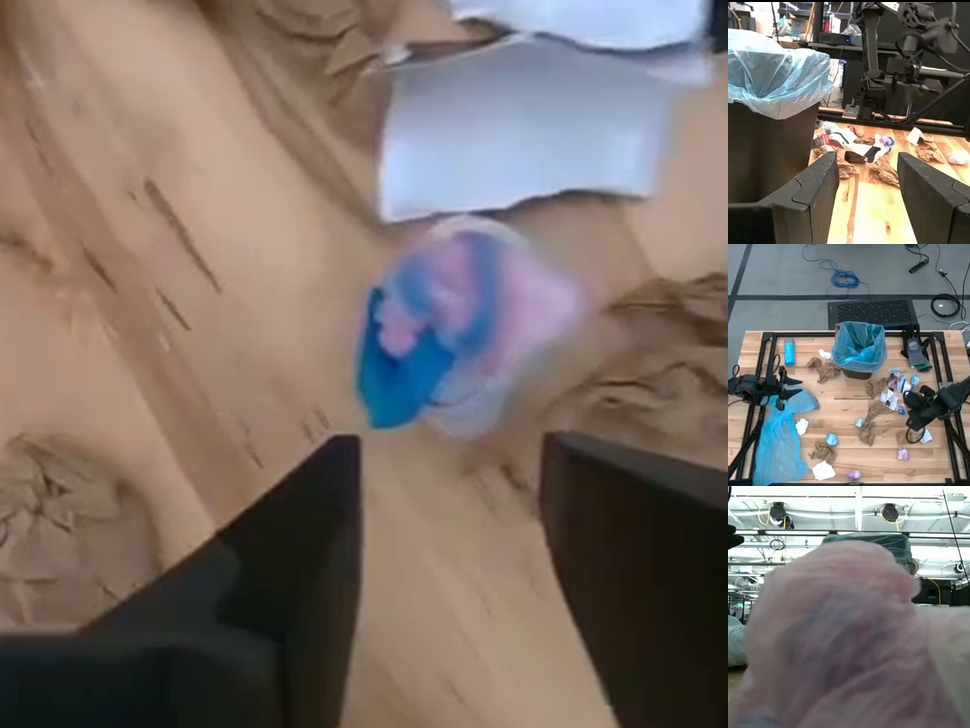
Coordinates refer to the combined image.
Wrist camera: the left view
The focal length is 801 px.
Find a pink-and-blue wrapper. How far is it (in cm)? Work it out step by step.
Position in the image: (452, 326)
Opposite edges: (372, 427), (530, 243)
Size in pixels = sqrt((530 - 372)**2 + (427 - 243)**2) = 243 px
Physical size ~ 5.5 cm
Depth = focal length * physical size / size in pixels = 801 * 5.5 / 243 = 18.1 cm
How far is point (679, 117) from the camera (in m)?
0.212
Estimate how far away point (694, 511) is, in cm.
7.5
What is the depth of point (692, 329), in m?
0.208
